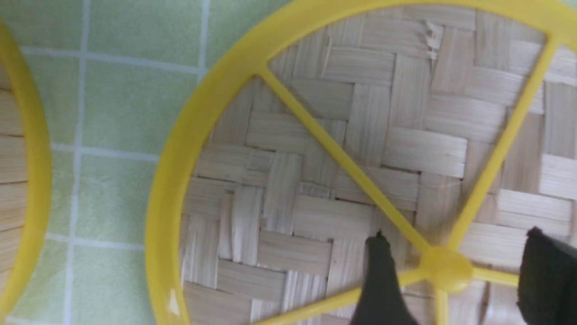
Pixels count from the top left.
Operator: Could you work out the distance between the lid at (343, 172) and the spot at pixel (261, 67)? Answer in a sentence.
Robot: The real-world distance between the lid at (343, 172) and the spot at pixel (261, 67) is approximately 5.5 centimetres.
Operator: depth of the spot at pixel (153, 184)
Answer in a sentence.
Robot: The spot at pixel (153, 184) lies at roughly 17.3 centimetres from the camera.
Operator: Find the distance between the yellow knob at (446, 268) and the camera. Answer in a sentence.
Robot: From the lens, the yellow knob at (446, 268) is about 15.4 centimetres away.
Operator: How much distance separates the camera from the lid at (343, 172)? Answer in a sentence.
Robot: The range from the camera to the lid at (343, 172) is 16.4 centimetres.
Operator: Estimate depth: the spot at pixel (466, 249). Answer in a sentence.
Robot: Relative to the camera, the spot at pixel (466, 249) sits at a depth of 16.1 centimetres.
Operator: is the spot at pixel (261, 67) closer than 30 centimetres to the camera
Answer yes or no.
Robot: yes
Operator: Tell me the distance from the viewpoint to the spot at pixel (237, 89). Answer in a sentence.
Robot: The camera is separated from the spot at pixel (237, 89) by 16.9 centimetres.
